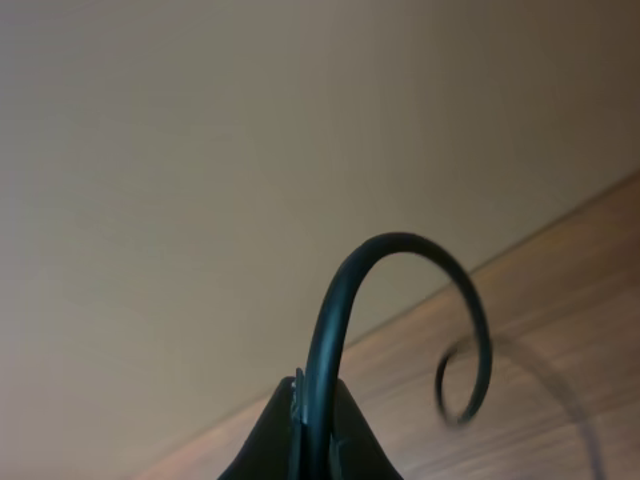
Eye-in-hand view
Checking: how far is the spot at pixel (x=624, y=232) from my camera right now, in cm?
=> approximately 55.2 cm
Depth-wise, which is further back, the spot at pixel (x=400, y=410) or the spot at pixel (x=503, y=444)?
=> the spot at pixel (x=400, y=410)
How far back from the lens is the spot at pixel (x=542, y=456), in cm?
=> approximately 47.7 cm
